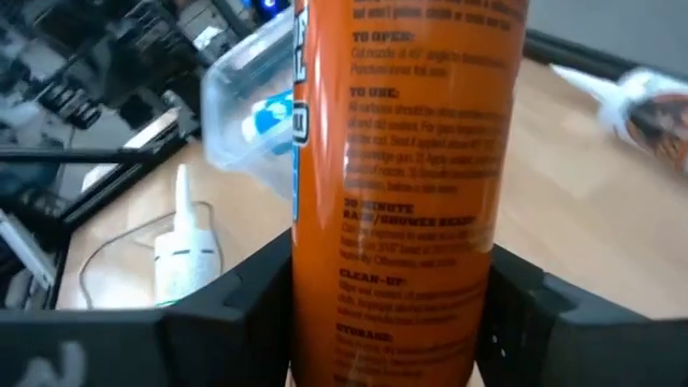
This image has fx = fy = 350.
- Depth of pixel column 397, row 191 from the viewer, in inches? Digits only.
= 2.4
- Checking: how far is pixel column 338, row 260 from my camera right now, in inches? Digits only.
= 2.6
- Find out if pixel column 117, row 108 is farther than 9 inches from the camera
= Yes.
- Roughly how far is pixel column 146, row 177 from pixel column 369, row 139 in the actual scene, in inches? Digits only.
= 27.1
